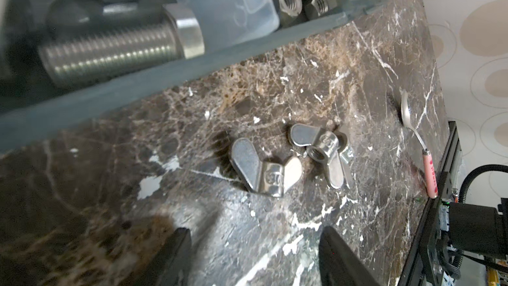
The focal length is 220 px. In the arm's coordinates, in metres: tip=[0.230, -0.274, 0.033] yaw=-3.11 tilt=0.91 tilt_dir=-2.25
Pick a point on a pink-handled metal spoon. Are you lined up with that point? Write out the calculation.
Pink-handled metal spoon: at (405, 114)
Going straight down, the gripper lands at: (220, 227)
Gap right in the image: about 0.274 m
Gap up in the image: about 0.083 m
Image right, in the arm's axes = (cos(yaw), sin(yaw)) = (cos(-3.11), sin(-3.11)) = (-1.000, -0.032)
Image up, in the arm's axes = (-sin(yaw), cos(yaw)) = (0.032, -1.000)
Move = gap right * image right + gap up * image up = 0.274 * (-1.000, -0.032) + 0.083 * (0.032, -1.000) = (-0.271, -0.092) m
Target = tip + move = (0.230, -0.274) + (-0.271, -0.092) = (-0.041, -0.366) m
Length of the move = sqrt((-0.271)^2 + (-0.092)^2) = 0.286 m
Lined up (within 0.02 m)? 0.286 >= 0.02, so no
